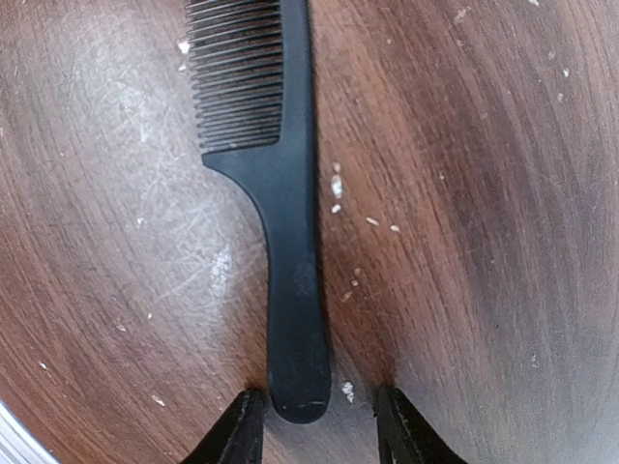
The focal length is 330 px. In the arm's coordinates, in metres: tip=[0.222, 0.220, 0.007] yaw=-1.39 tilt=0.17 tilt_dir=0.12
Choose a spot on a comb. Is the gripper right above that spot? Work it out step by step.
Comb: pixel (250, 62)
Going straight down, the gripper lands at: (319, 405)
Gap right in the image: about -0.014 m
Gap up in the image: about 0.095 m
Image right, in the arm's axes = (cos(yaw), sin(yaw)) = (cos(-1.39), sin(-1.39)) = (0.180, -0.984)
Image up, in the arm's axes = (-sin(yaw), cos(yaw)) = (0.984, 0.180)
Move = gap right * image right + gap up * image up = -0.014 * (0.180, -0.984) + 0.095 * (0.984, 0.180) = (0.091, 0.031) m
Goal = tip + move = (0.222, 0.220) + (0.091, 0.031) = (0.313, 0.251) m
Distance to move = sqrt(0.091^2 + 0.031^2) = 0.096 m
Lined up (within 0.02 m)? 0.096 >= 0.02, so no
